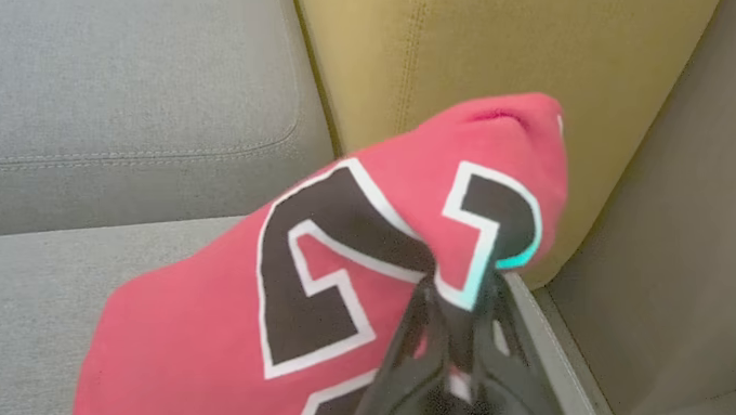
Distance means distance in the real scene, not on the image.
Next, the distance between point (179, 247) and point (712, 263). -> ~19.1 inches
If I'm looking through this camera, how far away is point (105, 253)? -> ~14.8 inches
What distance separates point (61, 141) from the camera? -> ~19.0 inches
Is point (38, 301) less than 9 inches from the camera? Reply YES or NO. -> NO
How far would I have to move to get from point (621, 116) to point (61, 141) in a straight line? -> ~19.6 inches
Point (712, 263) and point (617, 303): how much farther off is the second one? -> ~5.3 inches
